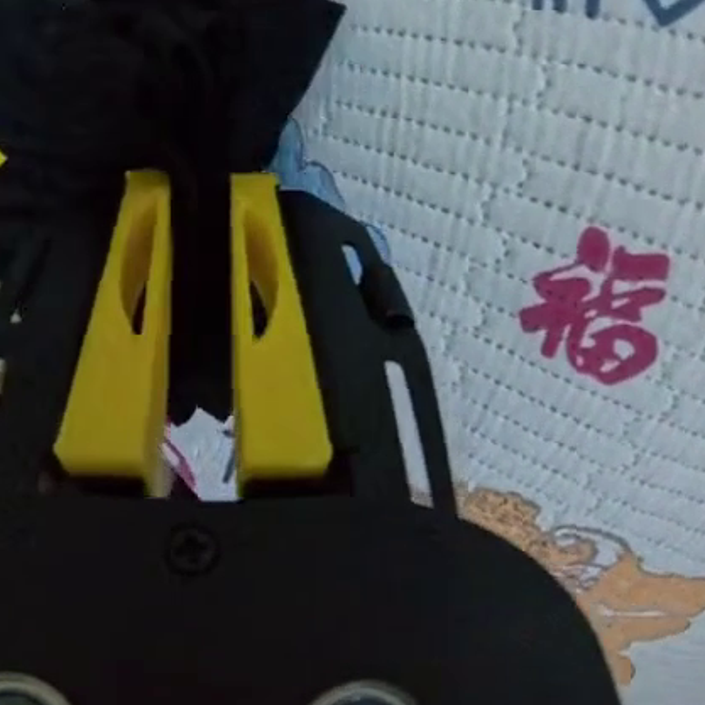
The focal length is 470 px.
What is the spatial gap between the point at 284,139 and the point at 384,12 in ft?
0.203

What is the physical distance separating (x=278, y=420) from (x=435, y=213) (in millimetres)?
96

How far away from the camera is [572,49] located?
97 millimetres

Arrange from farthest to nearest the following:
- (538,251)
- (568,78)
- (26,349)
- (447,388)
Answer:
(447,388) → (538,251) → (568,78) → (26,349)

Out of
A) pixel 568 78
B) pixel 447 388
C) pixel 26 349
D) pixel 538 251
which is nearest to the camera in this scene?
pixel 26 349

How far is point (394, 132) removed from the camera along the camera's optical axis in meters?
0.136

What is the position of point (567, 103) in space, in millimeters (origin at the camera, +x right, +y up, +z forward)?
(58, 56, 106)

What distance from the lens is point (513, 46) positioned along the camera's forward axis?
104 millimetres

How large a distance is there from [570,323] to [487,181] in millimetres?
49

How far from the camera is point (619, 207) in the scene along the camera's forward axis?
0.376ft

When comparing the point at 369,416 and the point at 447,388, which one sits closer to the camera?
the point at 369,416

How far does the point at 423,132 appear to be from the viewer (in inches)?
5.16

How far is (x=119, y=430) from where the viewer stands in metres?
0.065

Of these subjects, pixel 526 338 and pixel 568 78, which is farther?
pixel 526 338

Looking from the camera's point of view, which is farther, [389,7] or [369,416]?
[389,7]

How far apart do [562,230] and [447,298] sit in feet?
0.148

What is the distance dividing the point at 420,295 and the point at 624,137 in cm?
8.2

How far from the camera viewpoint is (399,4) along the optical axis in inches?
4.31

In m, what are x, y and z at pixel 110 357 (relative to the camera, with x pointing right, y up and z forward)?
(-0.038, -0.003, 0.070)

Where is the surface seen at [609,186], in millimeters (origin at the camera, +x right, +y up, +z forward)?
(69, 36, 113)

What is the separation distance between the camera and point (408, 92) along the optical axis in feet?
0.411

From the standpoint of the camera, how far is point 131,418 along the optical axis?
0.217 ft
